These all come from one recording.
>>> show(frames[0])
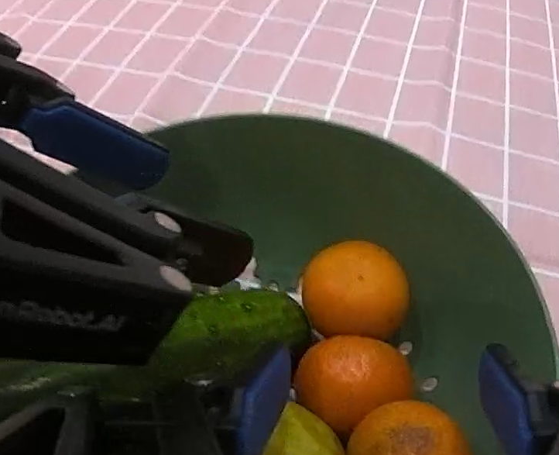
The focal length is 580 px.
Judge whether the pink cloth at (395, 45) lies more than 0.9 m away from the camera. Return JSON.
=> {"result": false}
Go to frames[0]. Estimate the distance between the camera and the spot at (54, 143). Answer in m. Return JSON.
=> {"result_m": 0.163}
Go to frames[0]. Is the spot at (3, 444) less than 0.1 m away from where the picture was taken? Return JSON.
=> {"result": true}
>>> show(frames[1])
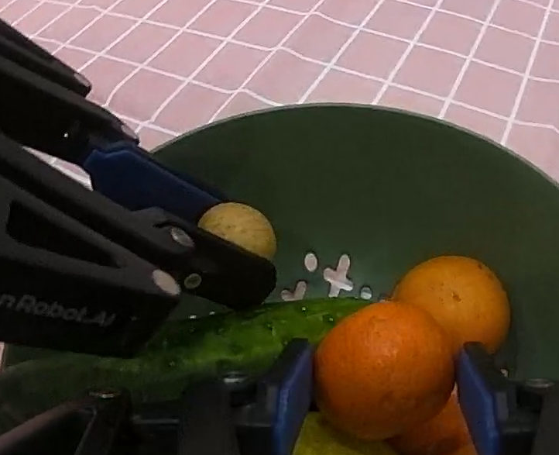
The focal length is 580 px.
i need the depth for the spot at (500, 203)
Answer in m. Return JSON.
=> {"result_m": 0.202}
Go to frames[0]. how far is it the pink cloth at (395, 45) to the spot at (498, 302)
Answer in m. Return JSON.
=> {"result_m": 0.267}
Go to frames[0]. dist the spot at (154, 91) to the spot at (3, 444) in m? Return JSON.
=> {"result_m": 0.325}
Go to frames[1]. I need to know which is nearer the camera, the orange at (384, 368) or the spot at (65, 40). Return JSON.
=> {"result": "orange at (384, 368)"}
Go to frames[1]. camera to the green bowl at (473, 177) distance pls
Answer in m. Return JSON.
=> {"result_m": 0.206}
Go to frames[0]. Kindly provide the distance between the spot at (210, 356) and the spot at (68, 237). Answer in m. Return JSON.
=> {"result_m": 0.107}
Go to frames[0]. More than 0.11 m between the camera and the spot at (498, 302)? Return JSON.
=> {"result": true}
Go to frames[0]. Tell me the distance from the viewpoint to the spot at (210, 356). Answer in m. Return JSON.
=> {"result_m": 0.193}
